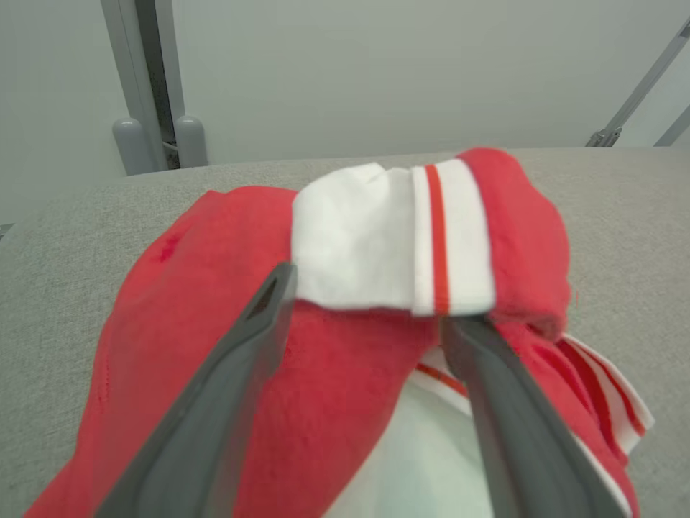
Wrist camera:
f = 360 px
Guess how far point column 640, row 194 is from the lens. In mm, please.
355
So how far away from us is point column 652, row 473 in this picture? In mm, please.
159
Work out whether point column 59, row 183 or point column 497, row 382 is the more distant one.
point column 59, row 183
Point column 402, row 91 or point column 232, row 96: which one is nearer the camera?
point column 232, row 96
I'd like the distance from the camera to point column 44, row 240. In mm, please.
223
